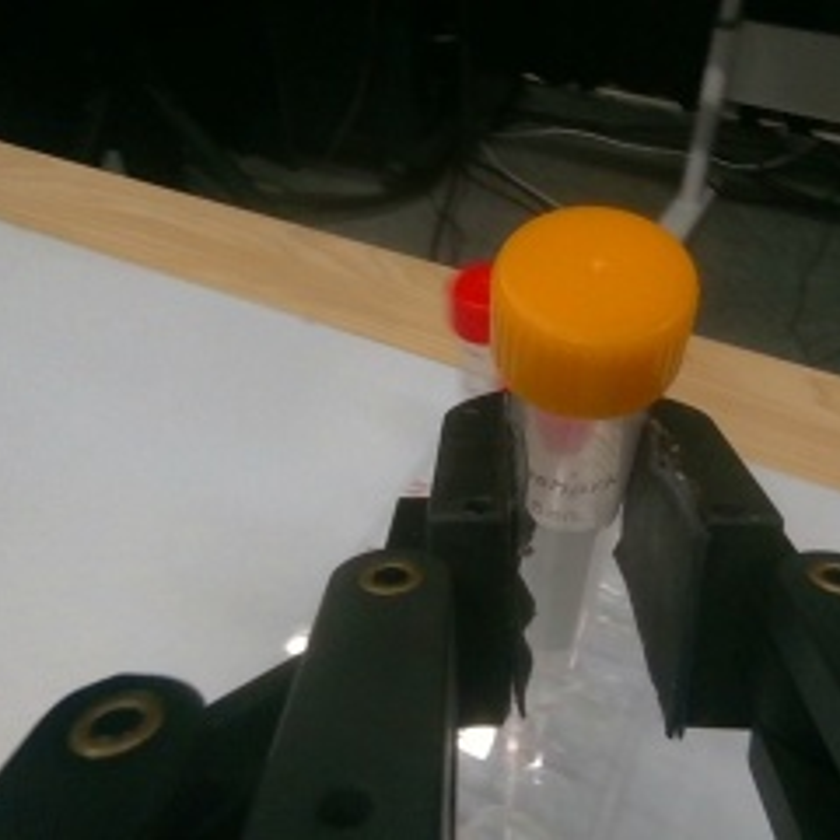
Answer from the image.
Input: What gripper opening do I need for the orange cap at (593, 271)?
Output: 17 mm
Input: Compute the norm of the vector from the red cap at (467, 306) to the orange cap at (593, 271).
Output: 116 mm
Input: Camera distance of the red cap at (467, 306)?
Output: 178 mm
